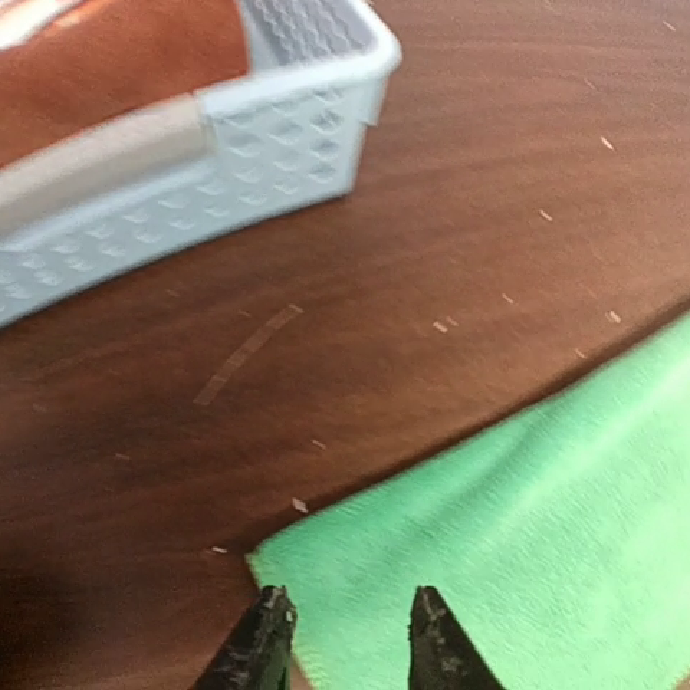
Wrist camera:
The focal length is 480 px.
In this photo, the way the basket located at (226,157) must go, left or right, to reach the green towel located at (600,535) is right.
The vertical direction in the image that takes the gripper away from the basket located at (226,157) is down.
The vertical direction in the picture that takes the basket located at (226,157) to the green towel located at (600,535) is down.
